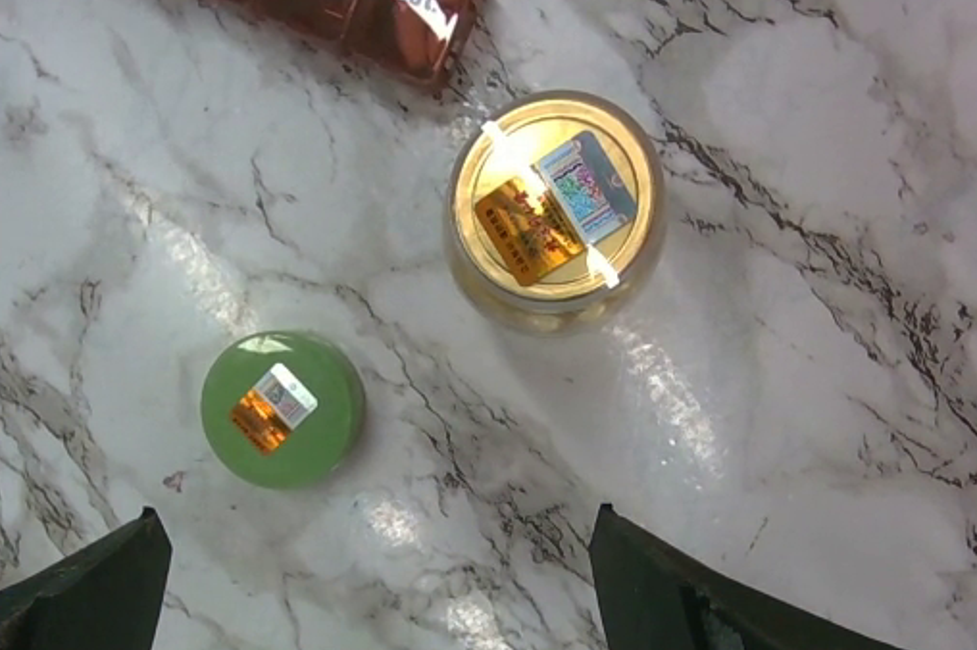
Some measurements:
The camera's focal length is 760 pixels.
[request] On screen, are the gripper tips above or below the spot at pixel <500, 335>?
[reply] Below
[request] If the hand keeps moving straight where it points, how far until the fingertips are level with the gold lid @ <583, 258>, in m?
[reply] ~0.033 m
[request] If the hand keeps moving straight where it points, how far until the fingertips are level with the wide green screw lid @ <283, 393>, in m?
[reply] ~0.079 m
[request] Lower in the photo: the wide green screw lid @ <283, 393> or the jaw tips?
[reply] The jaw tips
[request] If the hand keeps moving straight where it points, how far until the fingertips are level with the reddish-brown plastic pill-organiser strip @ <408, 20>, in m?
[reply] ~0.138 m
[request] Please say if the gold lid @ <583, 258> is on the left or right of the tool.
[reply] Right
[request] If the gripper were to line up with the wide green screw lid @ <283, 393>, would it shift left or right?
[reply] Left
